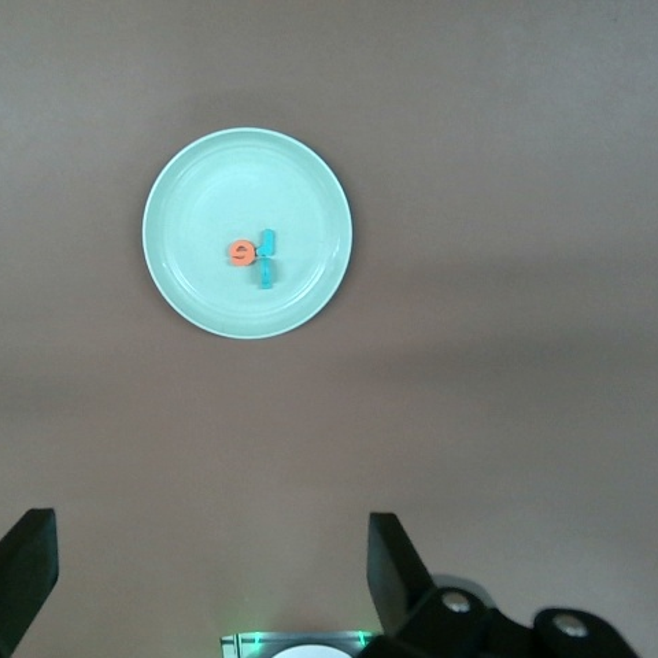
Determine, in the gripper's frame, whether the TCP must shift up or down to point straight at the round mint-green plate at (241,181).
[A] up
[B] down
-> [A] up
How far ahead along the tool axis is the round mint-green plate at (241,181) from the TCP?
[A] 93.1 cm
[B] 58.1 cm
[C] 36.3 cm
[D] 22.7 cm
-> [C] 36.3 cm
